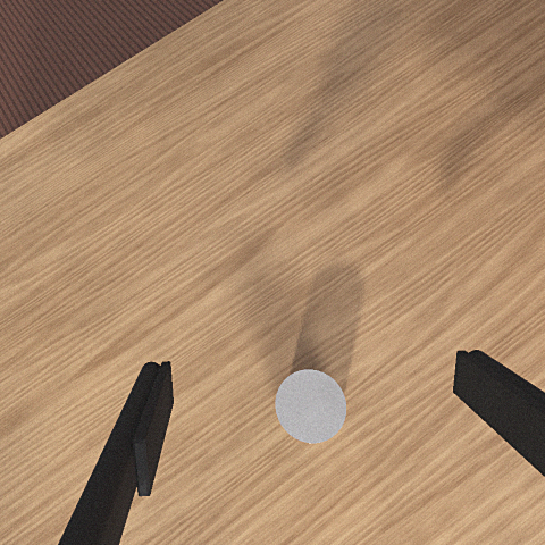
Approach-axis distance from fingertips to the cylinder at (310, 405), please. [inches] 1.1 inches
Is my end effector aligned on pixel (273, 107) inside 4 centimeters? no
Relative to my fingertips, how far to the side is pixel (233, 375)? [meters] 0.021 meters to the left
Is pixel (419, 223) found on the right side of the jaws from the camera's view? yes
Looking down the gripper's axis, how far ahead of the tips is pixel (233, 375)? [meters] 0.070 meters
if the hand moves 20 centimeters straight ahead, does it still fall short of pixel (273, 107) no
